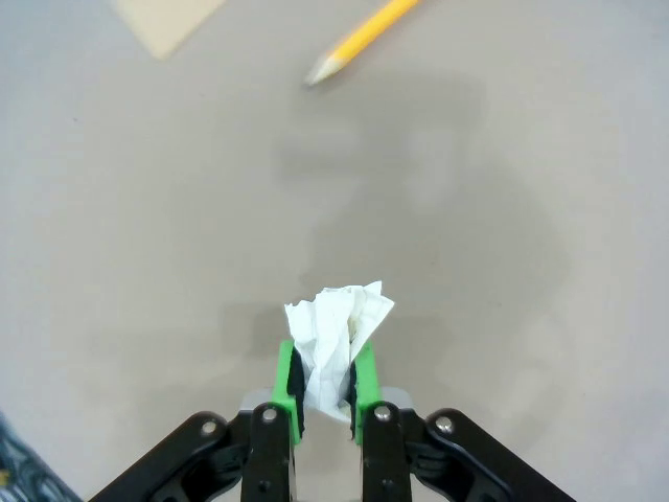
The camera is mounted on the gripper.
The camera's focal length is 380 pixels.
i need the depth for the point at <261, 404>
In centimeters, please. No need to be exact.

Estimated at 10 cm.

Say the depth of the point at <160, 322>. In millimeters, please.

186 mm or so.

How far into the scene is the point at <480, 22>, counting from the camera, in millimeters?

Around 133 mm.

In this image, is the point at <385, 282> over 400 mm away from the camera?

No.

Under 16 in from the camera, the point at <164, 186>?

Yes.

